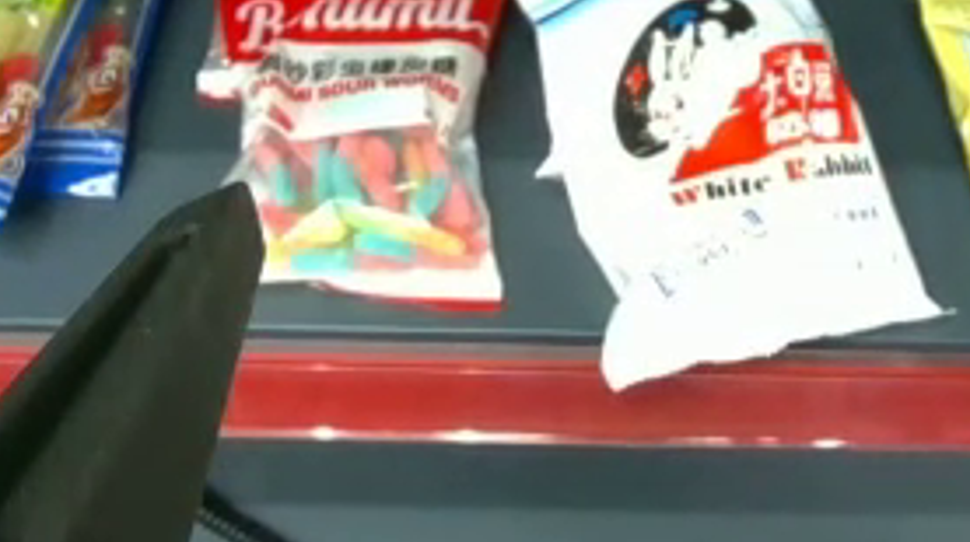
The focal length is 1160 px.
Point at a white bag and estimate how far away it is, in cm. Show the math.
Location: (712, 106)
Edge pixels: (555, 147), (841, 77)
Apparent span = sqrt((841 - 555)^2 + (147 - 77)^2) = 294 px
Real span: about 11.6 cm
Depth = focal length * real span / apparent span = 1160 * 11.6 / 294 = 45.8 cm
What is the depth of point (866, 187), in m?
0.448
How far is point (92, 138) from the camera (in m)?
0.481
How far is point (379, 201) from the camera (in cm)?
45.8
